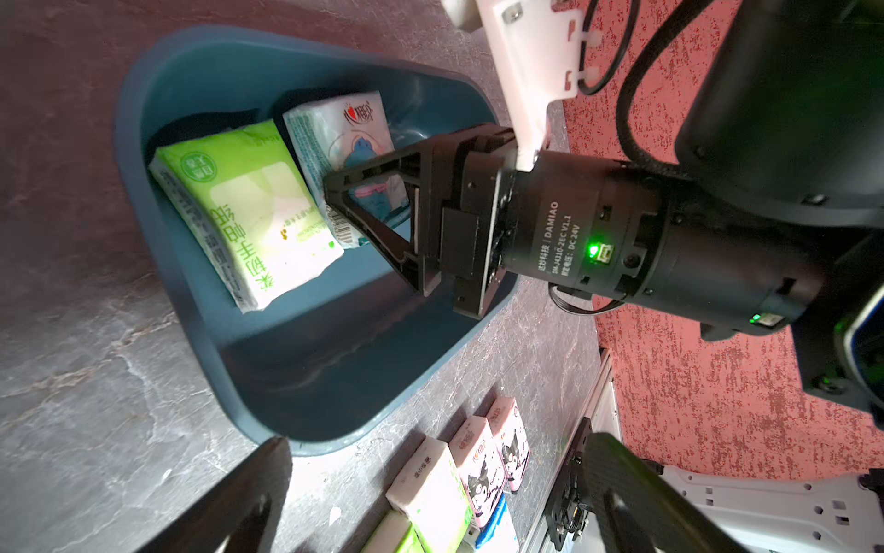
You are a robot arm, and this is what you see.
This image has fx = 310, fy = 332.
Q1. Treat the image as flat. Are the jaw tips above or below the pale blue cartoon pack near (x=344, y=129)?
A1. Below.

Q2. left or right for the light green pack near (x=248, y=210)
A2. Left.

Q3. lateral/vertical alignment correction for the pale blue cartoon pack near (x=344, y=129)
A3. Left 4.8 centimeters, up 7.8 centimeters.

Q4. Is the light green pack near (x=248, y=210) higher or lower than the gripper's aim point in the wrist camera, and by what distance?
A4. Up 4.9 centimeters.

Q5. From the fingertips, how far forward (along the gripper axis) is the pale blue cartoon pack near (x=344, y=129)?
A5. 11.2 centimeters.

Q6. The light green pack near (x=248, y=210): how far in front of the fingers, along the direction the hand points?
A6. 7.6 centimeters.

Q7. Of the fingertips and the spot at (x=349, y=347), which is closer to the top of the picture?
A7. The spot at (x=349, y=347).

